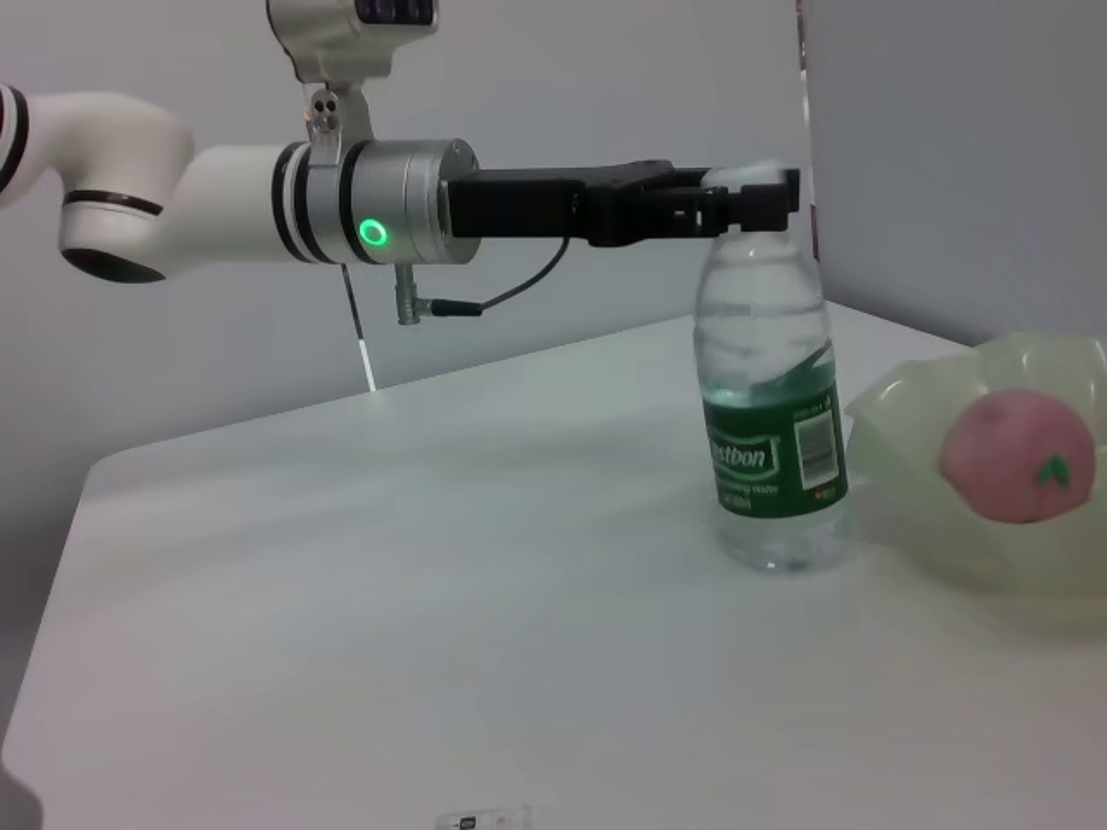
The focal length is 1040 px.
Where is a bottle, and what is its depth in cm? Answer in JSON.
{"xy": [763, 320], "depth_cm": 43.6}
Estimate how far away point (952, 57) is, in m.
0.686
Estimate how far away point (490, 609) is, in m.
0.487
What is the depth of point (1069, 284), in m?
0.636
